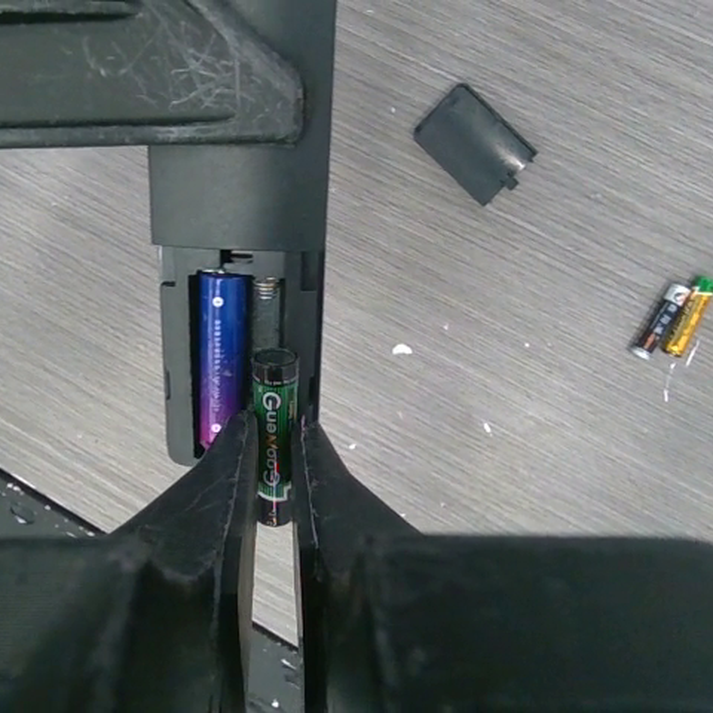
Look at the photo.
> How far forward until the jaws are level with the purple-blue battery located at x=222, y=288?
Around 2 centimeters.
> How far is the dark green battery located at x=274, y=363 from my fingertips?
Around 2 centimeters.
> I'm aiming for the purple-blue battery located at x=222, y=288: left or right from here?
Left.
